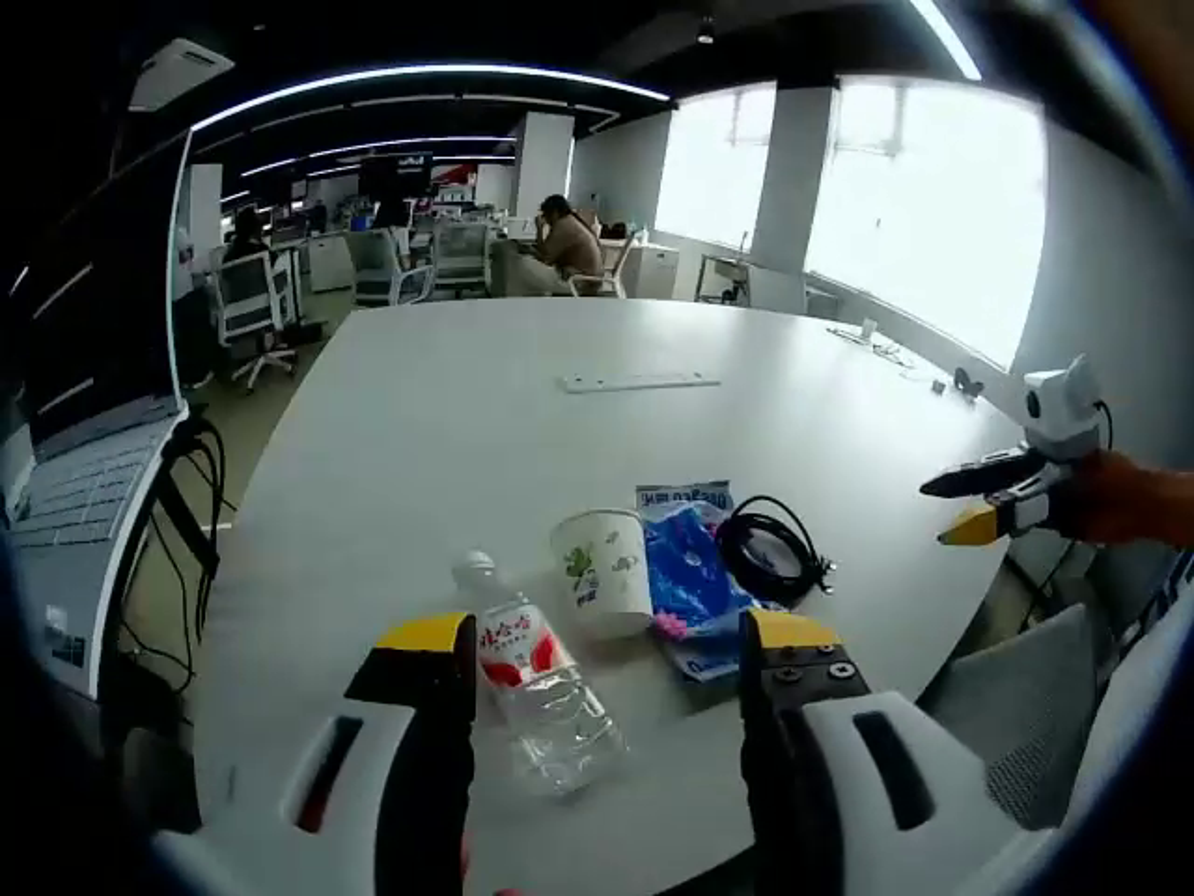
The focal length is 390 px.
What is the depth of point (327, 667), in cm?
19.1
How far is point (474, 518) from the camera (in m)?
0.344
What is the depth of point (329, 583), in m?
0.250
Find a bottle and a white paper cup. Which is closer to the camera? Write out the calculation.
Bottle: at (569, 738), depth ≈ 15.9 cm
White paper cup: at (599, 549), depth ≈ 25.9 cm
Compare the depths: 15.9 < 25.9
Answer: bottle
